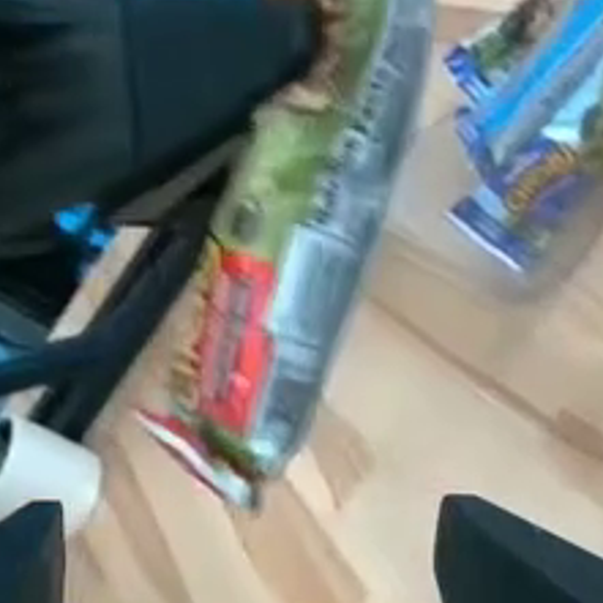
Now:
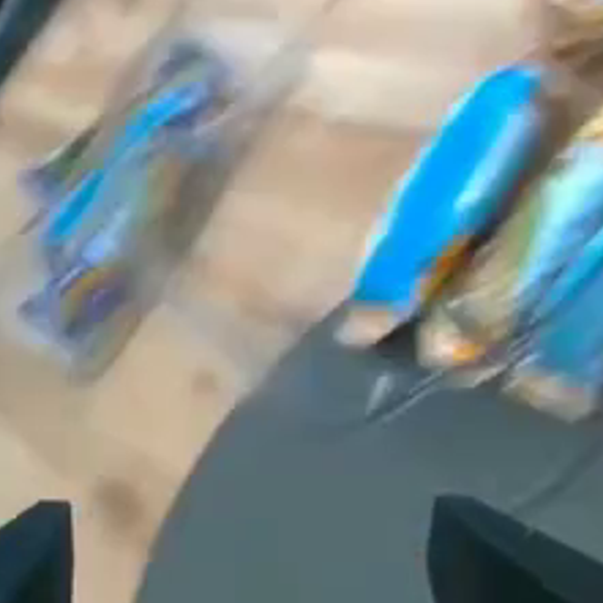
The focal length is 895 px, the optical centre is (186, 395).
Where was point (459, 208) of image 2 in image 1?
out of view
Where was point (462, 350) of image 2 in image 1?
out of view
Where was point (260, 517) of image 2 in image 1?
out of view
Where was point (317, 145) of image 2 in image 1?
out of view
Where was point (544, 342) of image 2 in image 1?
out of view
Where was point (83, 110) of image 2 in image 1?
out of view
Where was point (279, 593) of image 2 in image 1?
out of view
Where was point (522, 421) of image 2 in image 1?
out of view
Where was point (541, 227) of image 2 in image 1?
out of view
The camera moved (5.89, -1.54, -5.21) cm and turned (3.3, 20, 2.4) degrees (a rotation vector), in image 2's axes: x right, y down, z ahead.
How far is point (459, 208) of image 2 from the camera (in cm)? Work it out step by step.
Match in image 1: out of view, so can't triangulate
Depth ≈ 32.9 cm
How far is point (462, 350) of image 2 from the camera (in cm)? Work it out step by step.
Match in image 1: out of view, so can't triangulate
Depth ≈ 31.2 cm
